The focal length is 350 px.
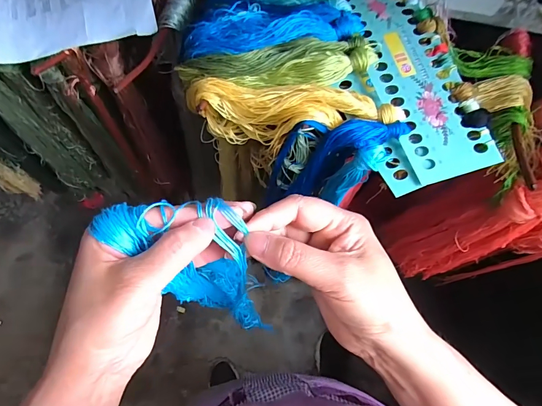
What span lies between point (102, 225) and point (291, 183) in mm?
240

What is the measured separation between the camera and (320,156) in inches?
13.82

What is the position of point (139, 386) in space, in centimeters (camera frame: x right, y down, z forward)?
(-43.2, 60.3, 112.2)

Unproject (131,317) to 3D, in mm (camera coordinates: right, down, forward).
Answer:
(-79, 65, 193)

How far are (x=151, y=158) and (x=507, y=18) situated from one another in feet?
1.922

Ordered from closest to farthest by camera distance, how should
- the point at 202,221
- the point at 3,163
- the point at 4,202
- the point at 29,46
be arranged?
the point at 202,221
the point at 29,46
the point at 3,163
the point at 4,202

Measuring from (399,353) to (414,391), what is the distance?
1.65 inches

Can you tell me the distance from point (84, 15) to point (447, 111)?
1.400 feet

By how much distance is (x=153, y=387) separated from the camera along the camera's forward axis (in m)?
1.134

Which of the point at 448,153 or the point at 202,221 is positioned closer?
the point at 202,221

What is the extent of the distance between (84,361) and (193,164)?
621 millimetres

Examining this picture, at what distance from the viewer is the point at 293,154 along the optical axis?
0.376 meters

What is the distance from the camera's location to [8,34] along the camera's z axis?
0.409 metres

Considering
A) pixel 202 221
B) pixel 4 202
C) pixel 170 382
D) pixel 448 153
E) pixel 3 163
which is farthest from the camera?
pixel 4 202

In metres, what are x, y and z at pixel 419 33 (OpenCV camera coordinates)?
(0.145, -0.166, 0.353)

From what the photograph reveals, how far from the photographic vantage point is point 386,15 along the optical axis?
1.171ft

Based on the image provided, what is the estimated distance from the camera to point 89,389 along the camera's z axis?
0.195 m

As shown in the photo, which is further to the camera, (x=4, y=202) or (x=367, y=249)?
(x=4, y=202)

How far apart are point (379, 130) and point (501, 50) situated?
0.681 feet

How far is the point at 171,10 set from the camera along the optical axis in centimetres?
43.1

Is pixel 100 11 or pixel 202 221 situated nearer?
pixel 202 221

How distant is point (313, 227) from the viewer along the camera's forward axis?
0.244 m

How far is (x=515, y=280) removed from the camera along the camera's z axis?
2.478 ft
